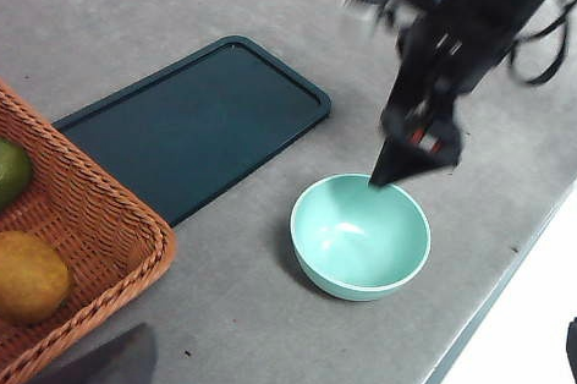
(1) Which direction and how far sideways to align the fingertips with the golden oval fruit seen at [16, 275]?
Solution: left: 24.0 cm
(2) Robot, how far forward along the gripper's axis is the golden oval fruit seen at [16, 275] from your fingertips?
Solution: 23.7 cm
(3) How much more must the gripper move forward for its fingers to be level with the basket seen at [97, 245]?
Solution: 30.9 cm
(4) Sideways distance, fingertips to the basket seen at [97, 245]?
Solution: left: 21.9 cm
